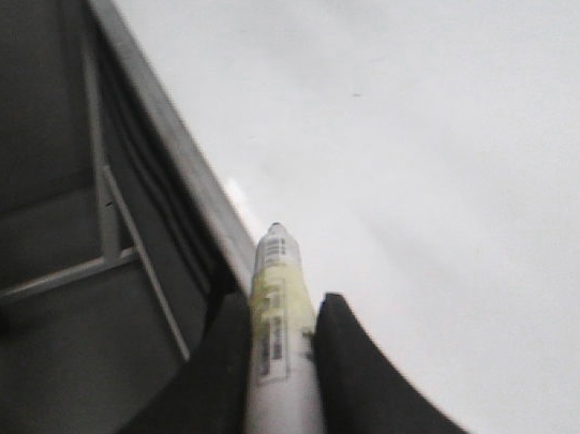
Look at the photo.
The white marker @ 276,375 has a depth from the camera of 9.2 cm.
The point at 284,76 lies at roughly 34.1 cm from the camera.
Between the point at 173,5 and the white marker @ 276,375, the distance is 37.3 cm.
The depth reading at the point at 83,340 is 109.7 cm.
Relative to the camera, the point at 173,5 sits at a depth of 40.0 cm.
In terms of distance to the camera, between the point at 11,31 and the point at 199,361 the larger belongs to the point at 11,31.
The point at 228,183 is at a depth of 33.4 cm.
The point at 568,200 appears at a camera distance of 26.8 cm.
